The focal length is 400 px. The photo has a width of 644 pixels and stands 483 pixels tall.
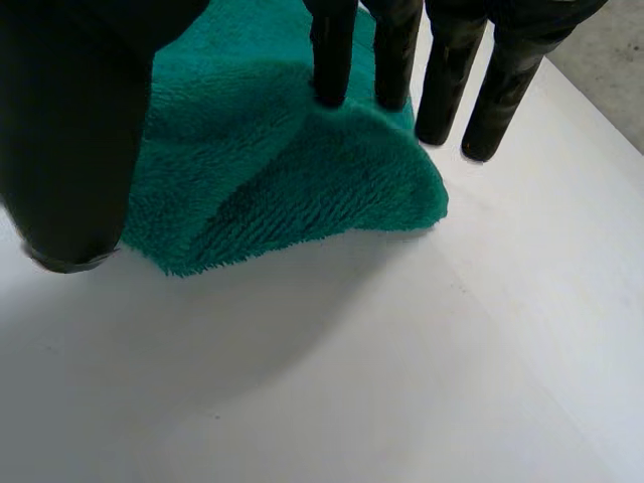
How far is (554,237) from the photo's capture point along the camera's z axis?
11.02 inches

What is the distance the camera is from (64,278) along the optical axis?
0.116 metres

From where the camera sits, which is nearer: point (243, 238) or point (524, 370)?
point (243, 238)

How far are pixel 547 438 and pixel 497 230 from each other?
0.391 ft

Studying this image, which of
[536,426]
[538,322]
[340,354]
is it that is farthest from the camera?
[538,322]

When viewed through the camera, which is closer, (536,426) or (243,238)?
(243,238)

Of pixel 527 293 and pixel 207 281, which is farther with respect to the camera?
pixel 527 293

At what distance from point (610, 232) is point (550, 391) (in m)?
0.214

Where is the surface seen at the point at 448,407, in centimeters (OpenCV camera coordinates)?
(5.2, 6.7, 15.7)

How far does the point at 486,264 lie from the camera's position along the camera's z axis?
0.221m

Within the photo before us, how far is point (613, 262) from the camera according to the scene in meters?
0.306

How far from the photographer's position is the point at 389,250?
18.9cm

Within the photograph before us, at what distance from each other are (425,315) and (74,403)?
0.443 feet

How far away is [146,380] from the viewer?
11.2 centimetres

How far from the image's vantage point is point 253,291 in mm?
143

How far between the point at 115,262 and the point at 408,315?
4.60 inches

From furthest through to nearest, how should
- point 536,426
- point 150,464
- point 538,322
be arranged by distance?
point 538,322 > point 536,426 > point 150,464

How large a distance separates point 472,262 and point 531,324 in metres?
0.045

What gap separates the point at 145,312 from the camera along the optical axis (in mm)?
121

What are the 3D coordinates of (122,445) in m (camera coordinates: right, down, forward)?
(-0.051, 0.054, 0.102)

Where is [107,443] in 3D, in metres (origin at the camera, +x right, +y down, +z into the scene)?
(-0.054, 0.053, 0.101)

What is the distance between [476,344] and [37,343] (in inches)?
6.65

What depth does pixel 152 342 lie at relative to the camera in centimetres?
11.8
